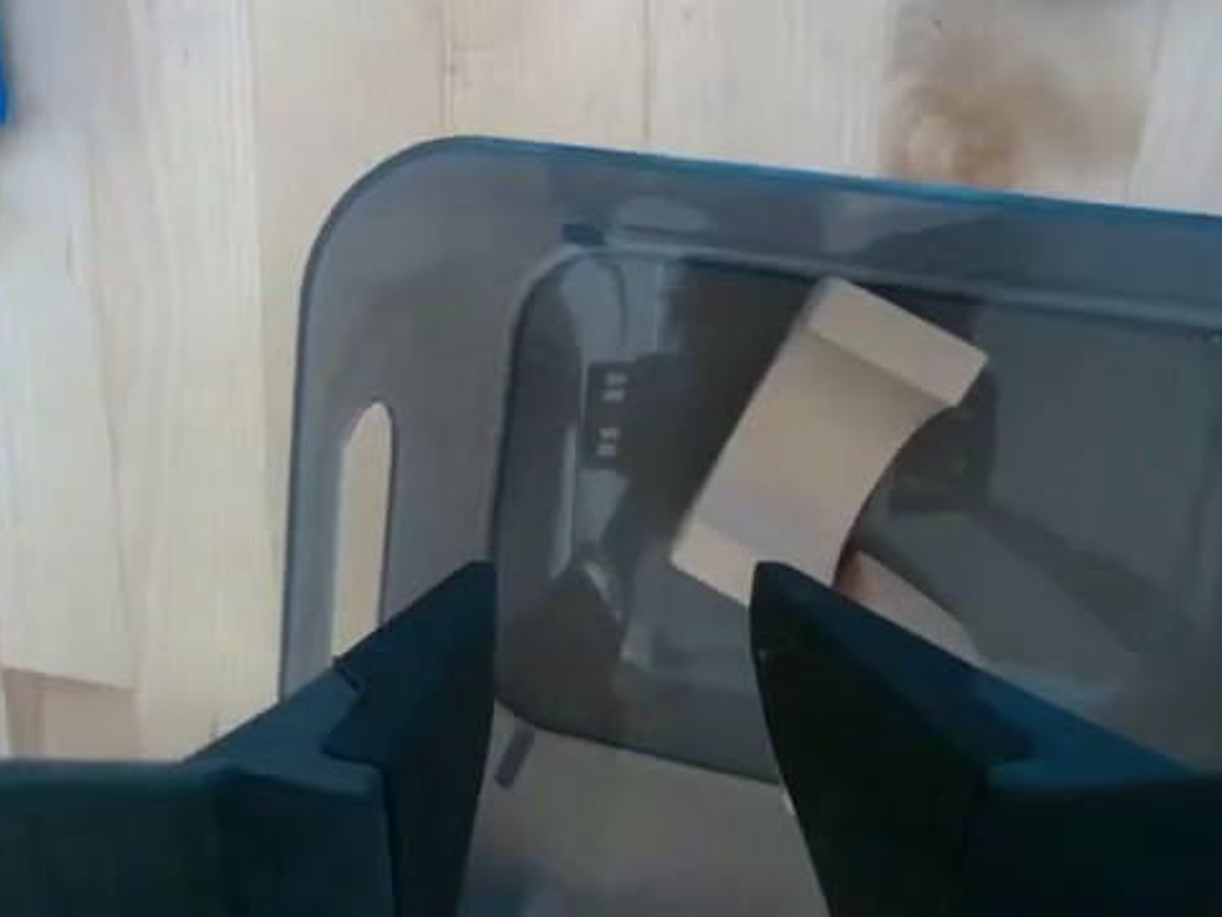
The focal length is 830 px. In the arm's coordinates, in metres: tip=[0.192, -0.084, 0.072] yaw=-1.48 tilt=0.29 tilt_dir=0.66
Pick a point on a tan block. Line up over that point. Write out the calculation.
Tan block: at (828, 459)
Going straight down, the gripper lands at: (648, 502)
Offset right in the picture ~ 0.038 m
Offset up in the picture ~ 0.014 m
Picture right, in the arm's axes = (cos(yaw), sin(yaw)) = (cos(-1.48), sin(-1.48)) = (0.091, -0.996)
Picture up, in the arm's axes = (-sin(yaw), cos(yaw)) = (0.996, 0.091)
Move = offset right * picture right + offset up * picture up = 0.038 * (0.091, -0.996) + 0.014 * (0.996, 0.091) = (0.017, -0.037) m
Goal = tip + move = (0.192, -0.084) + (0.017, -0.037) = (0.209, -0.121) m
Distance to move = sqrt(0.017**2 + (-0.037)**2) = 0.041 m
Lined up already (within 0.02 m)? 0.041 >= 0.02, so no
